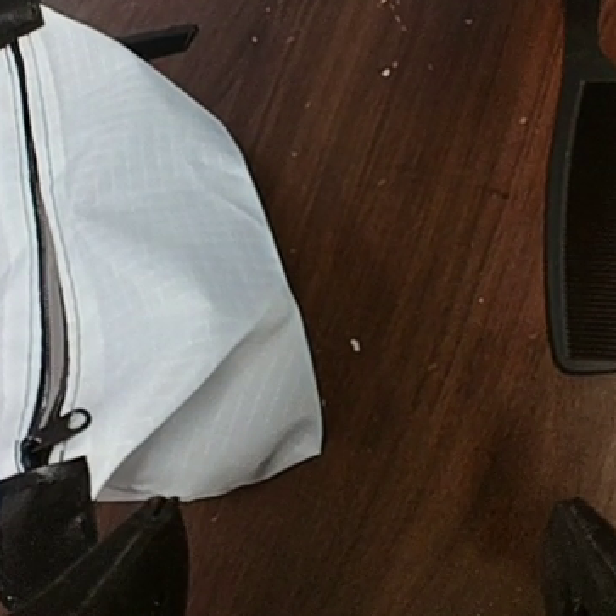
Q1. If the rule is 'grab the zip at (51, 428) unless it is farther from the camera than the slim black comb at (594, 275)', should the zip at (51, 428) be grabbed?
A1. yes

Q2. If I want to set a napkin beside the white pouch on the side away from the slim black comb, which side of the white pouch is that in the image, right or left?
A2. left

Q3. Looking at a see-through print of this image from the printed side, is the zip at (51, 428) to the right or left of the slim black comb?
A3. left

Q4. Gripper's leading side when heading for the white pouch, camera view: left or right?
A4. left

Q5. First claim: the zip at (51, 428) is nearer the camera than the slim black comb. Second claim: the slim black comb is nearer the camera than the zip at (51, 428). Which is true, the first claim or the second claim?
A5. the first claim

